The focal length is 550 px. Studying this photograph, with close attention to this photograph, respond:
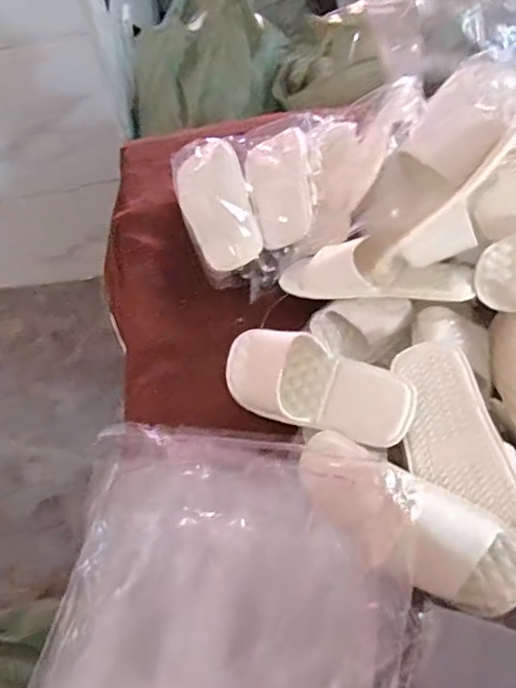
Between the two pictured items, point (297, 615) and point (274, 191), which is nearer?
point (297, 615)

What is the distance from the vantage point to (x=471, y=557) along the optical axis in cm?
51.6

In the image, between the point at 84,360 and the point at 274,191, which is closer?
the point at 274,191

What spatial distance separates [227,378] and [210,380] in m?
0.024

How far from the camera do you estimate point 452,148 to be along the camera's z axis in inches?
27.23

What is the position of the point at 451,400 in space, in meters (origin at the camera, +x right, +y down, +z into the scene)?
(0.202, 0.059, 0.579)

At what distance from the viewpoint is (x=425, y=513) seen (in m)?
0.521

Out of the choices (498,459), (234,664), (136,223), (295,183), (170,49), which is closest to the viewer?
(234,664)

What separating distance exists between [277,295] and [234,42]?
0.866 metres

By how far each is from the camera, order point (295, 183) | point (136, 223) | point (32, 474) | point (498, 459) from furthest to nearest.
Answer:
point (32, 474) → point (136, 223) → point (295, 183) → point (498, 459)

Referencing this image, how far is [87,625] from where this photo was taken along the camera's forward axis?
1.667 ft

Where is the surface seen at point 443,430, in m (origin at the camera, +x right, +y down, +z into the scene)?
(0.194, 0.090, 0.579)

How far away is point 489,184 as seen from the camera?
0.687 meters

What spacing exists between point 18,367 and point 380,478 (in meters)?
1.387

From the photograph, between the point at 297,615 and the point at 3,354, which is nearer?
the point at 297,615

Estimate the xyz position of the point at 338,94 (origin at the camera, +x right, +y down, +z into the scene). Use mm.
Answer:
(197, -608, 1349)

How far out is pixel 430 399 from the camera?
23.13 inches

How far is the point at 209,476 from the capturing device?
0.558m

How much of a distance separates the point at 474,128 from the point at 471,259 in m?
0.160

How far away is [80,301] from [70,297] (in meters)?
0.031

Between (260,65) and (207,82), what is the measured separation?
16.4cm

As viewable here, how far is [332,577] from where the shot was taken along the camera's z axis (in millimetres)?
520

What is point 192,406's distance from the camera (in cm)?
71.6
